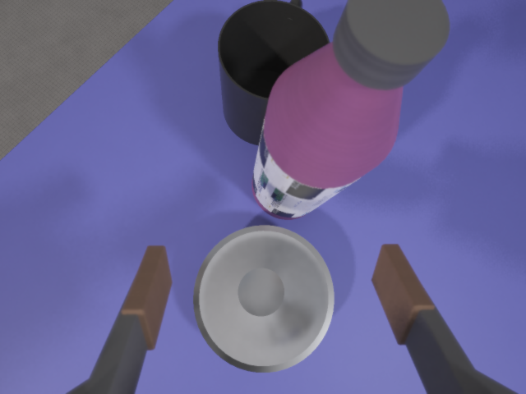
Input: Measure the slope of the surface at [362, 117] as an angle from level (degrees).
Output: Roughly 65 degrees
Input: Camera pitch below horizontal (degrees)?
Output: Roughly 77 degrees
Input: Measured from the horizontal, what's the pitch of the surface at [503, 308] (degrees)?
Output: Roughly 0 degrees
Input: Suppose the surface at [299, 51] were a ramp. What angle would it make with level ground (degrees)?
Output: Roughly 90 degrees
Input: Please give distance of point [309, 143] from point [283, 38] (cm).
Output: Roughly 16.3 centimetres
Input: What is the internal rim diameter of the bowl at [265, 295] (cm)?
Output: Roughly 9.2 centimetres
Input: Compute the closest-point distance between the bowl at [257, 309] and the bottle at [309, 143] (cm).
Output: Roughly 1.2 centimetres
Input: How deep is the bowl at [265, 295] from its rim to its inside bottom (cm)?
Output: Roughly 3.1 centimetres
